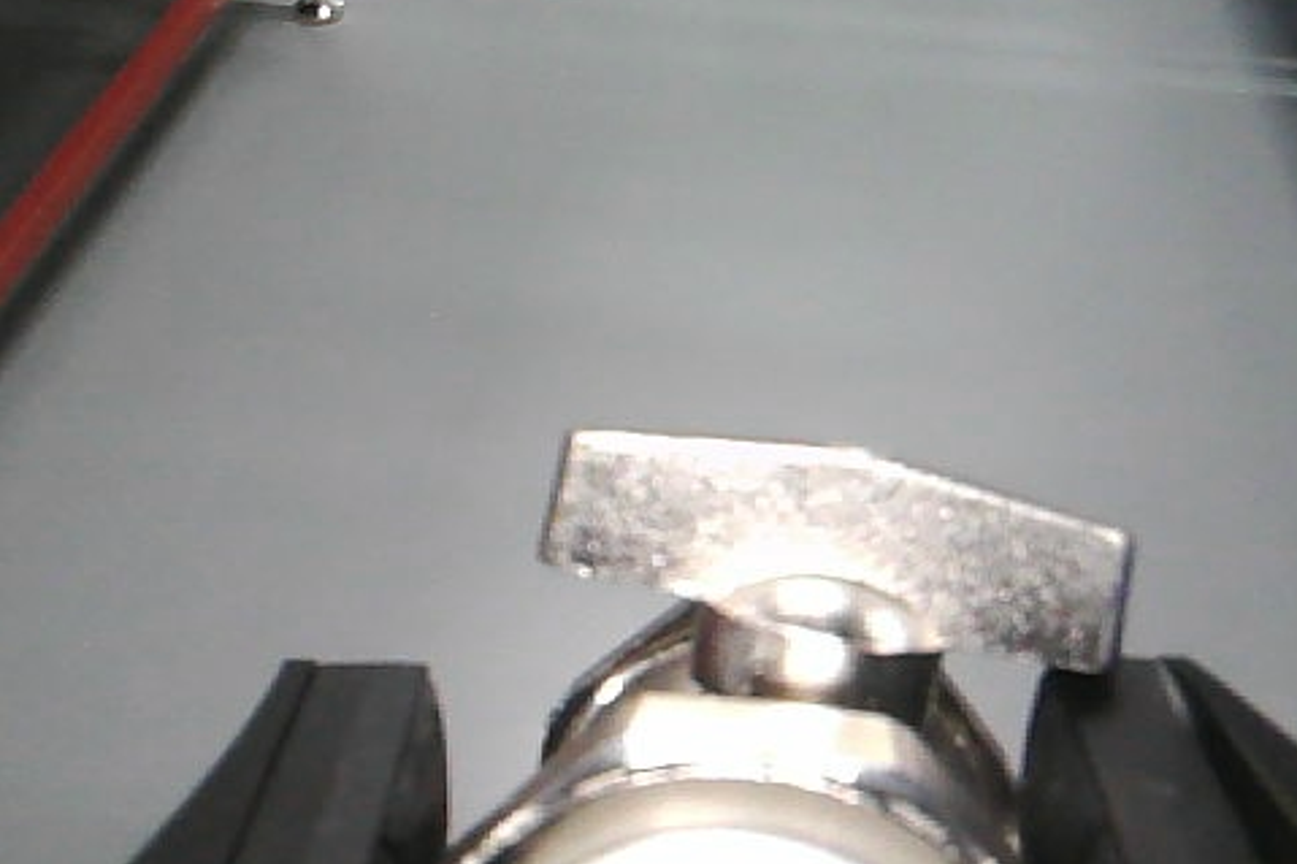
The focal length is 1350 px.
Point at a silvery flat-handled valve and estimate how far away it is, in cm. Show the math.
Location: (821, 545)
Edges: (549, 520), (1121, 608)
Apparent span = √((1121 − 549)² + (608 − 520)²) = 579 px
Actual span ≈ 4.8 cm
Depth = focal length × actual span ÷ apparent span = 1350 × 4.8 ÷ 579 = 11.2 cm
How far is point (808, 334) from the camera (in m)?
1.773
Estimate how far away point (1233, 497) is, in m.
1.629
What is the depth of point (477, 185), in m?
1.948
